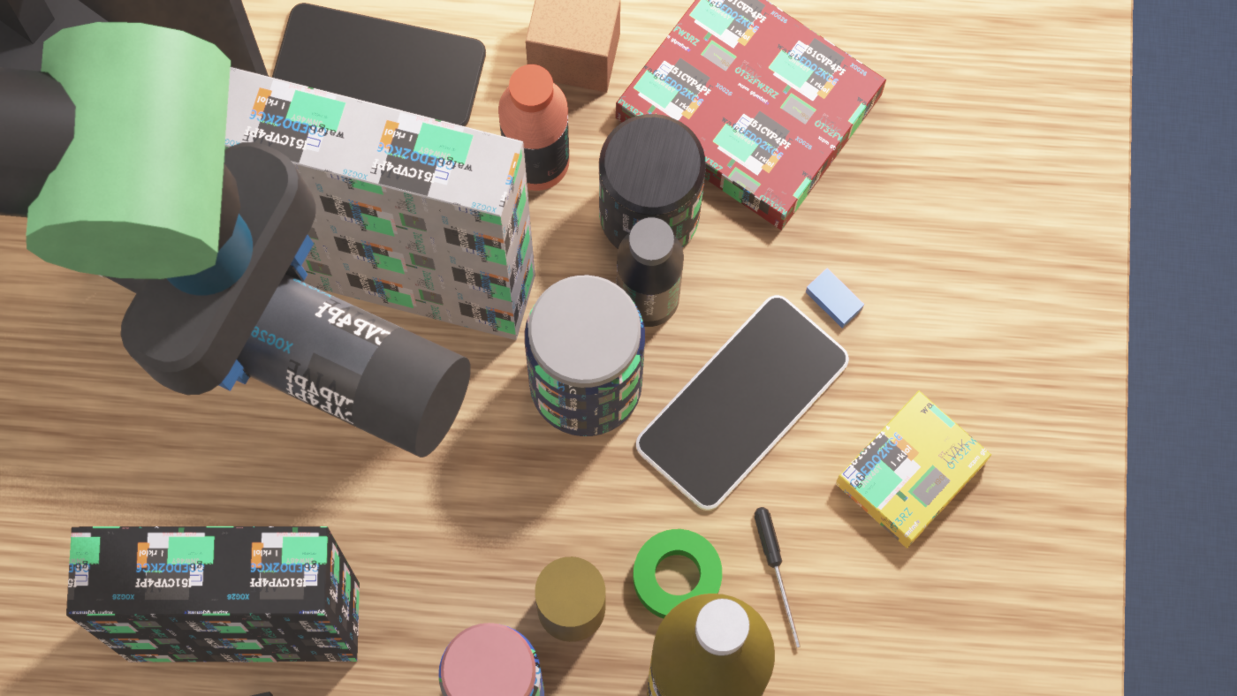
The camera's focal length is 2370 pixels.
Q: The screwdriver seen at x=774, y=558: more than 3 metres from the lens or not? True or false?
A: False
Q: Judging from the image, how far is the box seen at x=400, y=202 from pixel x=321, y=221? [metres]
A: 0.10 metres
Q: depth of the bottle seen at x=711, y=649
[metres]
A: 1.36 metres
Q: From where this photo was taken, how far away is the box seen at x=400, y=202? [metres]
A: 1.48 metres
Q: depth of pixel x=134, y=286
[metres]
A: 1.33 metres
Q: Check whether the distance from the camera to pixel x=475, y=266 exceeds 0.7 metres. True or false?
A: True
